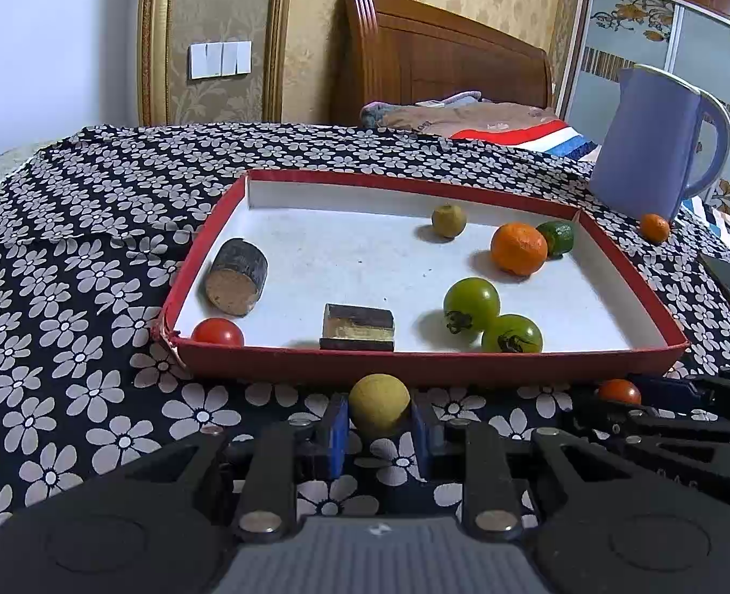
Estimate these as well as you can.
Query: I'm checking: the yellow fruit at (378, 405) further than 0.064m from the camera? Return a boolean.
Result: true
Query: Compute the norm of the vector from the spot at pixel (550, 59) to the yellow fruit at (378, 405).
Result: about 2.951m
Query: Estimate the real-world distance between the spot at pixel (621, 168) and the spot at pixel (347, 61).
Result: about 0.941m
Query: what is distance of the spot at pixel (347, 61) to the camera
Result: about 1.113m
